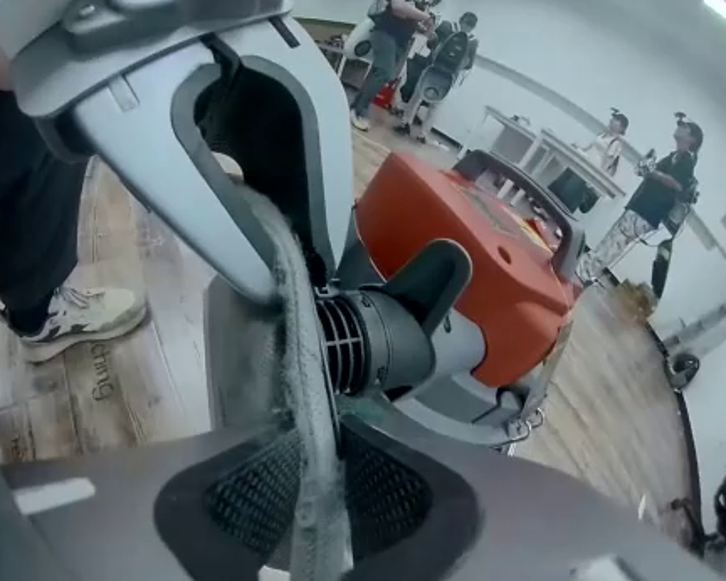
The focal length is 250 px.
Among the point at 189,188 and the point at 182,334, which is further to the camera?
the point at 182,334

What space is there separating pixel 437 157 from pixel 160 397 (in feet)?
9.722

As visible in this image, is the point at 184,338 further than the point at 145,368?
Yes

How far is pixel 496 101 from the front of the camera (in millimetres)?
3152

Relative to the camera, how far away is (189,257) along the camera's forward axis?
546 mm

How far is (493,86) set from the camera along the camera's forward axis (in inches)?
121.23

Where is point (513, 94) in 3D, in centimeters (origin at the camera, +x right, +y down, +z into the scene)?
(225.6, -279.6, 295.0)

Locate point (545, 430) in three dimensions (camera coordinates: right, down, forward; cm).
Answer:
(58.8, 43.6, 67.4)

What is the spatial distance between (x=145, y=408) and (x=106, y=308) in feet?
0.655

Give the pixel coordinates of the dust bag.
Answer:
[293,350]

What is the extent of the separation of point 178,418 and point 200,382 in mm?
77

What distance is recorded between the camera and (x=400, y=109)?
3.968m

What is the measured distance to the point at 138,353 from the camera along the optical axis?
363 mm

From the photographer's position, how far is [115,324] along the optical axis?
0.343 metres

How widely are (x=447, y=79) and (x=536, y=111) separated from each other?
133.3 centimetres

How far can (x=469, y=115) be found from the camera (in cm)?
350.7

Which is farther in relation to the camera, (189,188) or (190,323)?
(190,323)

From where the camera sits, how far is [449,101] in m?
3.617
